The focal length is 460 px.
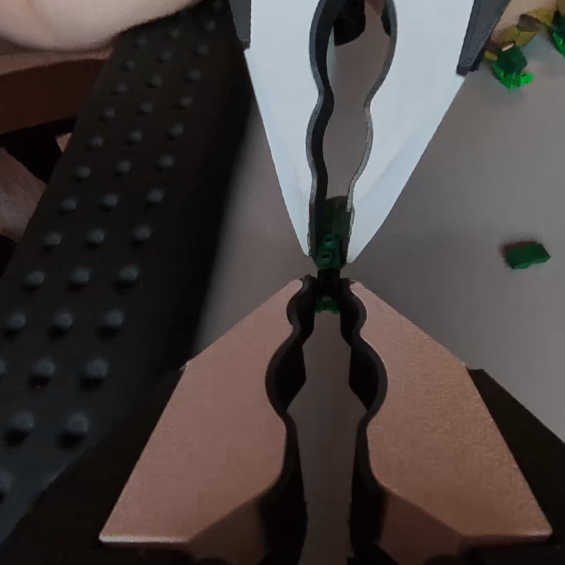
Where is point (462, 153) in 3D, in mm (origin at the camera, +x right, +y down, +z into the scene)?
(93, -66, 229)

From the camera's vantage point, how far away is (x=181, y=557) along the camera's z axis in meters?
0.06

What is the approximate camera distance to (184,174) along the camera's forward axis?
23.3 centimetres

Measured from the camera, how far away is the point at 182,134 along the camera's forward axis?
0.25 meters

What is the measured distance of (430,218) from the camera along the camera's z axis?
21.3 cm

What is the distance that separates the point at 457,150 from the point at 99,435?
8.19 inches

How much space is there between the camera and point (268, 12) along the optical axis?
137 millimetres

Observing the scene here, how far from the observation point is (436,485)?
67 mm

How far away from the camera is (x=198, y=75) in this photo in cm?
27.5

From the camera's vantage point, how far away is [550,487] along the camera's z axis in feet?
0.21

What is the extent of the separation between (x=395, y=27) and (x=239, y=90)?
0.524ft

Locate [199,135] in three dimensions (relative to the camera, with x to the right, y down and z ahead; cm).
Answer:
(-4.0, -7.4, 24.6)

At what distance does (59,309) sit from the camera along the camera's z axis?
20.5 centimetres

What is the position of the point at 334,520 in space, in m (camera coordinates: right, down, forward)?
(0.019, 0.084, 0.154)
